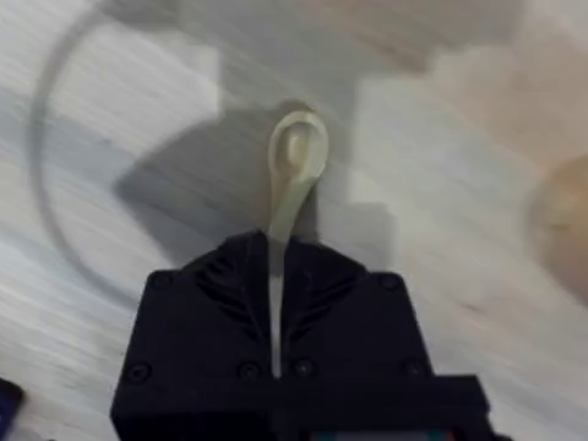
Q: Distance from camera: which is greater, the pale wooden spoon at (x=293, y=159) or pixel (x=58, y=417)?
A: Pixel (x=58, y=417).
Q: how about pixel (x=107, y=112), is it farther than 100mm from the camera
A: Yes.
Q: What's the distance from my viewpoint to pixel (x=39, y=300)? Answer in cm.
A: 22.0cm.
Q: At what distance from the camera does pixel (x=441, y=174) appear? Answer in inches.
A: 8.3in.
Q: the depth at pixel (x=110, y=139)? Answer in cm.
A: 19.1cm.
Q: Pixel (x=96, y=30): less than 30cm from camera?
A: Yes.
